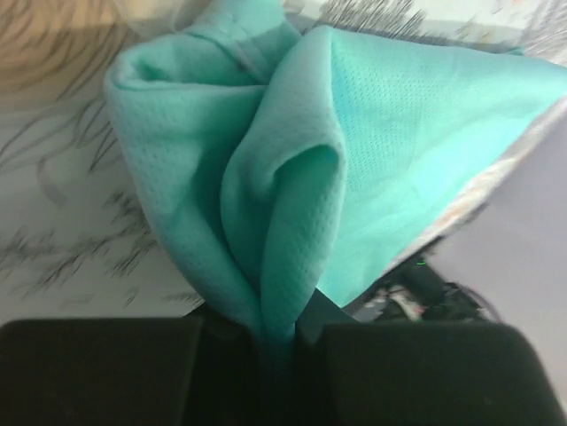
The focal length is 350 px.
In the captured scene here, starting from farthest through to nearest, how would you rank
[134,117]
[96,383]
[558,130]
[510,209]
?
[510,209] → [558,130] → [134,117] → [96,383]

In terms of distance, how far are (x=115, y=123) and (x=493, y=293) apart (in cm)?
93.4

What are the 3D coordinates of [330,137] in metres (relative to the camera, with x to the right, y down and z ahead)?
(0.011, -0.017, 0.073)

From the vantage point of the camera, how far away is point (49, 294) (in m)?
0.09

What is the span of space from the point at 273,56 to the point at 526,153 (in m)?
0.70

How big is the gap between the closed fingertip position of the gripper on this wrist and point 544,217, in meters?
0.73

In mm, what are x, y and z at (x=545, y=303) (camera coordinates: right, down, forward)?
(564, 184, 720)

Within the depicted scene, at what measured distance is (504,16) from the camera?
14.8 cm

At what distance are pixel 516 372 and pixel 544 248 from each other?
2.745 ft

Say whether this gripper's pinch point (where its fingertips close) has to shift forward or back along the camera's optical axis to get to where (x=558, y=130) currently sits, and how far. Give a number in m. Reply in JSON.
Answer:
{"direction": "forward", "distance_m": 0.451}

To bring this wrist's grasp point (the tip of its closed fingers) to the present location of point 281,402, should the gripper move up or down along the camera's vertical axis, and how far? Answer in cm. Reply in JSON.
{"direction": "down", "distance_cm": 2.9}

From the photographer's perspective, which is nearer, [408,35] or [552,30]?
[408,35]

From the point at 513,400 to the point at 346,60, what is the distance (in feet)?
0.27

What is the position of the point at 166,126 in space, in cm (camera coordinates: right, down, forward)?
(-2.2, -1.8, 6.9)

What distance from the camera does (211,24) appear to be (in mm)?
66

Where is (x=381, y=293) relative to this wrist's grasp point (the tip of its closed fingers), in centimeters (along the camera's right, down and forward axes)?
(17.9, 11.3, 43.9)

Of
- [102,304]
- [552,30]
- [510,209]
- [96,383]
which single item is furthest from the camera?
[510,209]

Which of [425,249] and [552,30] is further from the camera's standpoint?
[425,249]

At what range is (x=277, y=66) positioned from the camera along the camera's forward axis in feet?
0.27

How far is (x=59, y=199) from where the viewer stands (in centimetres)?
7.2

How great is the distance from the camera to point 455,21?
0.408ft

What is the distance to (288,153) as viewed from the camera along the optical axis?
0.242 feet

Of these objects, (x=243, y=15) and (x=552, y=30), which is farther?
(x=552, y=30)

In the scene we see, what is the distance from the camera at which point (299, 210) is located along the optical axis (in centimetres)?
7.8

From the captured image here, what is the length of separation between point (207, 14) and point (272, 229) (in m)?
0.05

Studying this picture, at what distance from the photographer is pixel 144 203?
0.07 meters
